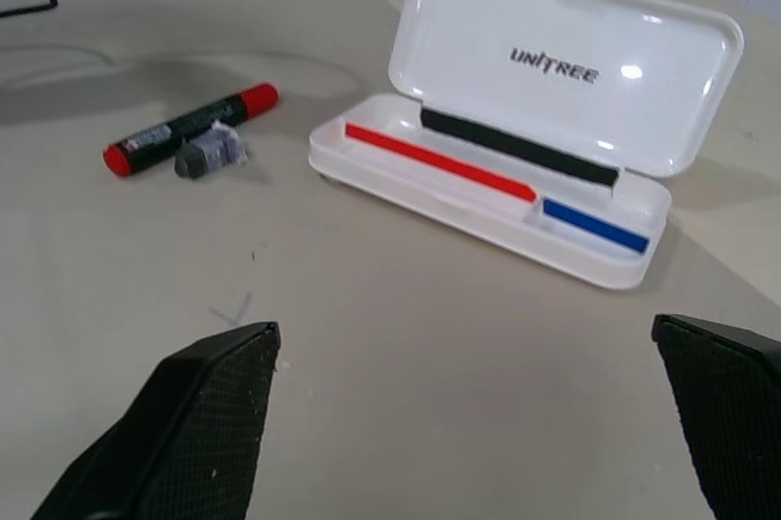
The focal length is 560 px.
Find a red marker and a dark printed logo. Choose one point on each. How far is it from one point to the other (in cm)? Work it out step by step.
Red marker: pixel (152, 145), depth ≈ 30.0 cm
Dark printed logo: pixel (540, 61), depth ≈ 31.4 cm
Offset in the image plane ≈ 21.8 cm
Depth offset = 31.4 - 30.0 = 1.4 cm
Total distance = √(offset in the image plane² + depth offset²) = √(21.8² + 1.4²) = 21.8 cm
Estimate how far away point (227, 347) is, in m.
0.082
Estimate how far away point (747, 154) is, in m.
0.371
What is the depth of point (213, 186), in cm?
29.7
